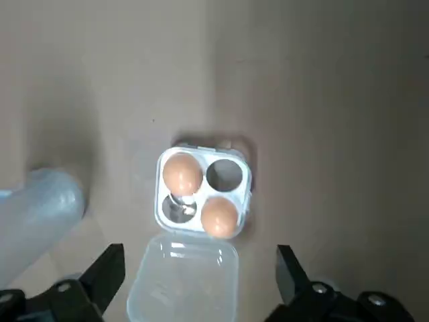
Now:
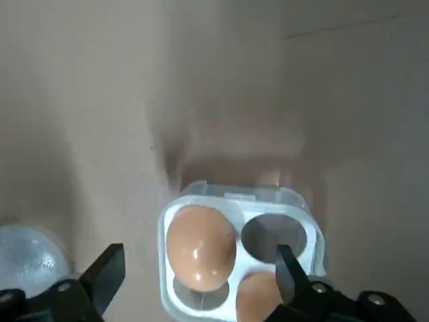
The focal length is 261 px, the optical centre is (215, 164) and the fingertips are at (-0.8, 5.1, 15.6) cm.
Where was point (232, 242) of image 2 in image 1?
[200, 173]
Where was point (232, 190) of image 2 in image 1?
[202, 147]
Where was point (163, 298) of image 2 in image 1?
[156, 213]
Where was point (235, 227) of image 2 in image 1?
[202, 167]
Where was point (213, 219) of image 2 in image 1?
[190, 159]
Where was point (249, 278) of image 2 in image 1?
[209, 202]
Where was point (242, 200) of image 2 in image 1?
[207, 151]
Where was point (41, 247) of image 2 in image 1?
[66, 185]
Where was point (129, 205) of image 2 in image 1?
[135, 156]
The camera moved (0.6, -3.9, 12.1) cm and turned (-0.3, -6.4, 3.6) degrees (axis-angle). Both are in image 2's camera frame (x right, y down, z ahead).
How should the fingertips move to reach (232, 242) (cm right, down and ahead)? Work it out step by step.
In image 1: (200, 173)
Lens distortion: small
Without the rotation = (200, 173) rotated by (0.3, 6.4, -3.6) degrees = (230, 172)
Parallax in y = 172 - 242 = -70 px
Pixels from centre = 172 - 164 = 8 px
Depth = (focal length * move down - pixels from centre * move ahead) / parallax = (261 * (-3.9) - 8 * 12.1) / (-70) = (-1017.9 - 96.8) / (-70) = -1114.7 / (-70) = 15.9 cm
Right of the camera = (x - centre x) * depth / focal length = (232 - 215) * 15.9 / 261 = 1.0 cm
Down from the camera = (y - centre y) * depth / focal length = (242 - 164) * 15.9 / 261 = 4.8 cm
From the fingertips = (right, down, depth) - fingertips = (1.0, 4.8, 15.9) - (-0.8, 5.1, 15.6) = (1.8, -0.3, 0.3) cm
If I closed now, would that point be between the fingertips? yes
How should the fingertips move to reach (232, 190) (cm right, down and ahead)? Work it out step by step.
In image 1: (202, 147)
Lens distortion: small
Without the rotation = (202, 147) rotated by (0.3, 6.4, -3.6) degrees = (230, 146)
Parallax in y = 146 - 190 = -44 px
Pixels from centre = 146 - 164 = -18 px
Depth = (focal length * move down - pixels from centre * move ahead) / parallax = (261 * (-3.9) - (-18) * 12.1) / (-44) = (-1017.9 - (-217.8)) / (-44) = -800.1 / (-44) = 18.2 cm
Right of the camera = (x - centre x) * depth / focal length = (232 - 215) * 18.2 / 261 = 1.2 cm
Down from the camera = (y - centre y) * depth / focal length = (190 - 164) * 18.2 / 261 = 1.8 cm
From the fingertips = (right, down, depth) - fingertips = (1.2, 1.8, 18.2) - (-0.8, 5.1, 15.6) = (2.0, -3.3, 2.6) cm
If I closed now, would that point be between the fingertips? no
